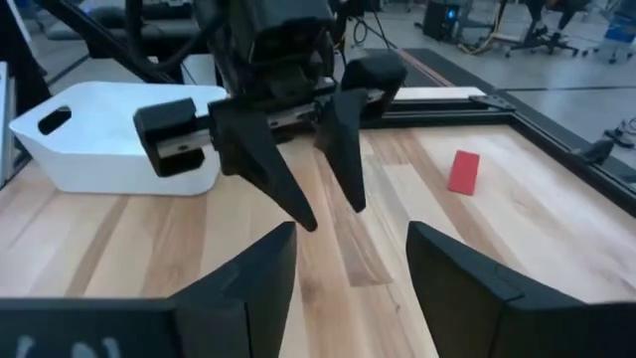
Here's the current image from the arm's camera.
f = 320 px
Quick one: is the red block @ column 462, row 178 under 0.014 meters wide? no
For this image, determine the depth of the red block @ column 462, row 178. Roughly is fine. roughly 41 centimeters
